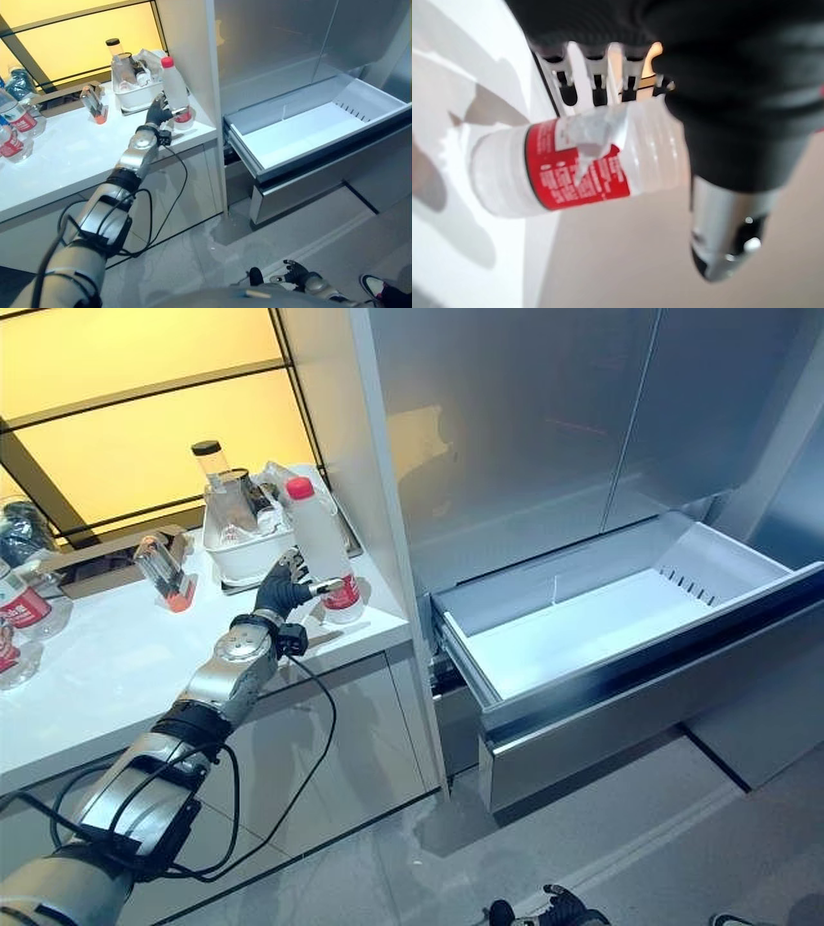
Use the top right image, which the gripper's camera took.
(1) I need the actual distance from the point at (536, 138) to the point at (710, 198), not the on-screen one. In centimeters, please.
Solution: 7.8 centimeters
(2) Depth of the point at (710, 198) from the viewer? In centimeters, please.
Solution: 6.2 centimeters
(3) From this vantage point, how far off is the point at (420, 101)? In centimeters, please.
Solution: 7.9 centimeters
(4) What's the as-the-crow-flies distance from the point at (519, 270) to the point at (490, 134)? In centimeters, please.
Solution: 8.4 centimeters
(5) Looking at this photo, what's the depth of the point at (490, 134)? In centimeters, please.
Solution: 10.7 centimeters
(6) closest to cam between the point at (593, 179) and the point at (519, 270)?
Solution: the point at (593, 179)
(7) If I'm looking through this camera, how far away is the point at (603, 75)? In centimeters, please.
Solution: 16.3 centimeters
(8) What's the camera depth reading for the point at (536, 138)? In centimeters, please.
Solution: 9.7 centimeters
